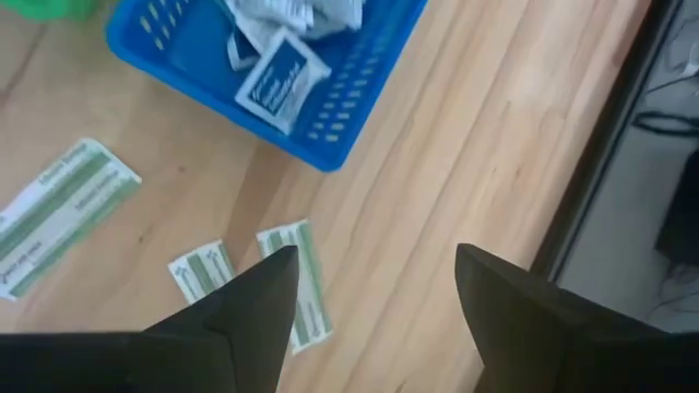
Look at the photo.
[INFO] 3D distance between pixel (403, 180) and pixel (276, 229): 10 centimetres
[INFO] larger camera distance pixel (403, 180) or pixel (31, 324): Pixel (403, 180)
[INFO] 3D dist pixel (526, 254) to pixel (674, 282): 198 centimetres
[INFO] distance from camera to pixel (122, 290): 20 centimetres
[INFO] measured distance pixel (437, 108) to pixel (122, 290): 24 centimetres
